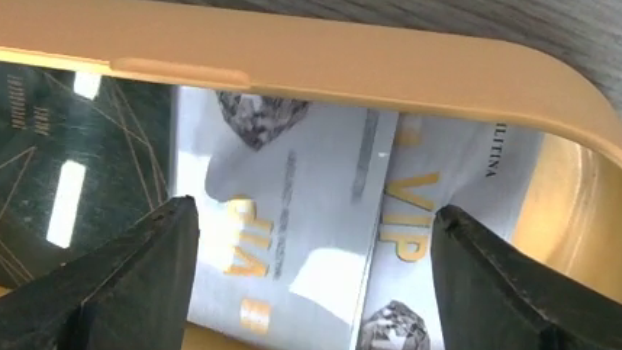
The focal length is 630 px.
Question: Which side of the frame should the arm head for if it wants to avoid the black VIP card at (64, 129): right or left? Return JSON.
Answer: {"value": "right"}

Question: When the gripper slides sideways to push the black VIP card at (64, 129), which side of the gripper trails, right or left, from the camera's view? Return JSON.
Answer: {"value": "right"}

